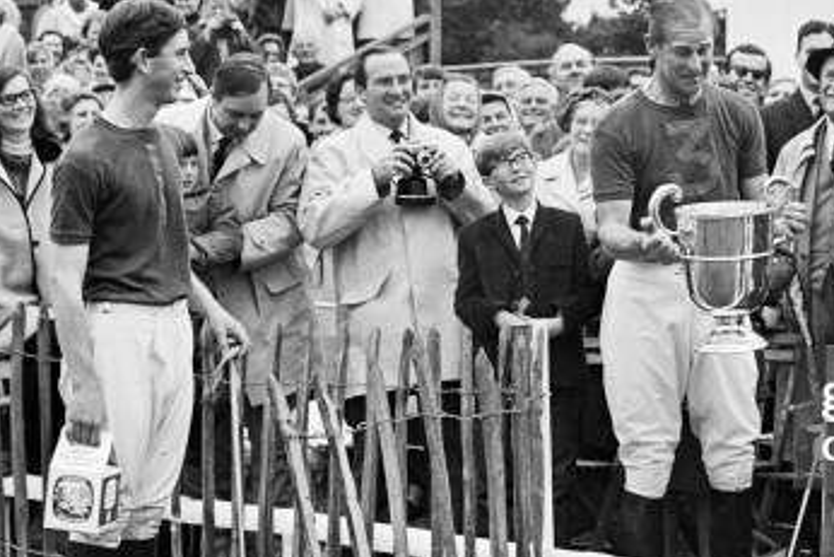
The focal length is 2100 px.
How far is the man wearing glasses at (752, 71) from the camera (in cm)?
1272.7
